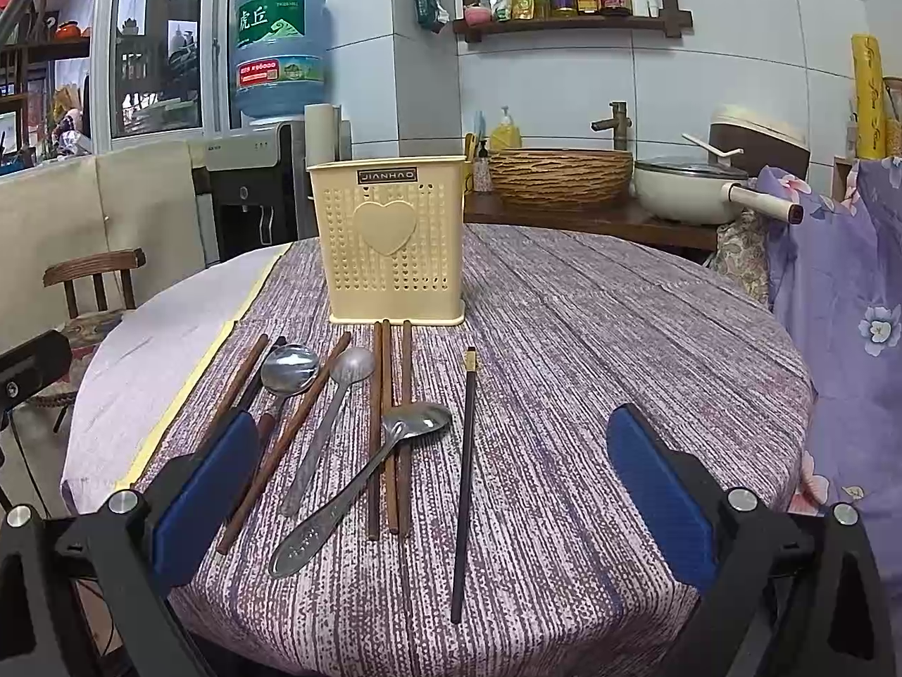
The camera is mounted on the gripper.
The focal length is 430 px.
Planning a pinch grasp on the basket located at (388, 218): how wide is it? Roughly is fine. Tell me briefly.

Looks like 0.13 meters.

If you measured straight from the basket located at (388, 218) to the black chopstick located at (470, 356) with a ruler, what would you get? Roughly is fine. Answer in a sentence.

My estimate is 0.14 meters.

